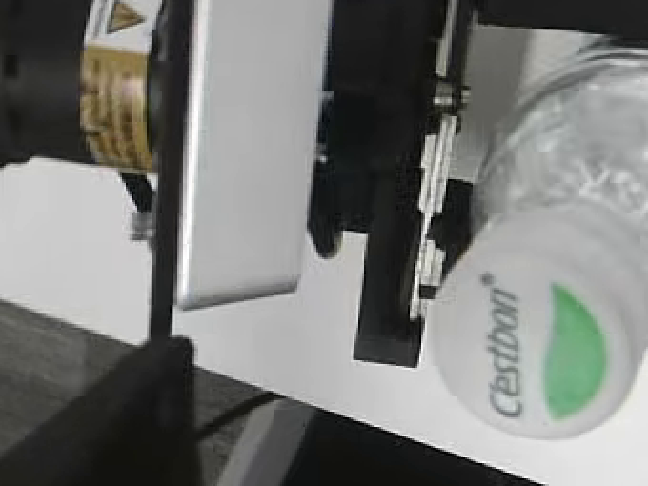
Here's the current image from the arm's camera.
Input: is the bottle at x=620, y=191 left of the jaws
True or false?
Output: false
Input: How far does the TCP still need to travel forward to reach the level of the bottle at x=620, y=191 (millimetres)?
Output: 61 mm from the fingertips.
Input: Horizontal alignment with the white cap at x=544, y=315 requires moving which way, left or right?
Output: Right, I think.
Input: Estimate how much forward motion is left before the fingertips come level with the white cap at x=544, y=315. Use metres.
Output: 0.017 m forward.
